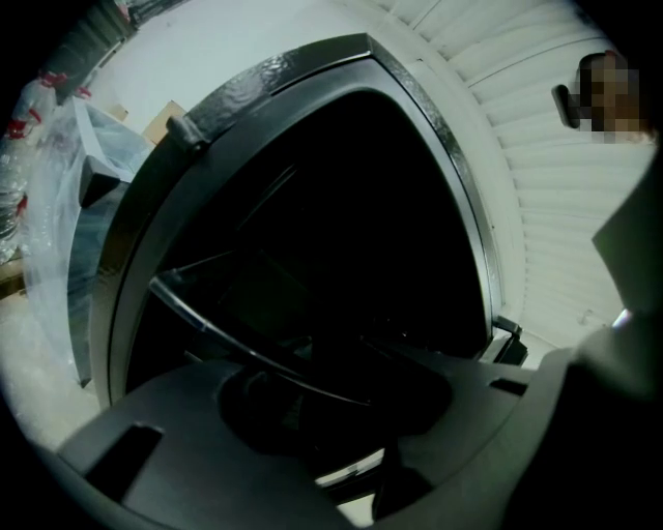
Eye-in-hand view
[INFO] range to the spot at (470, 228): 8.7 cm
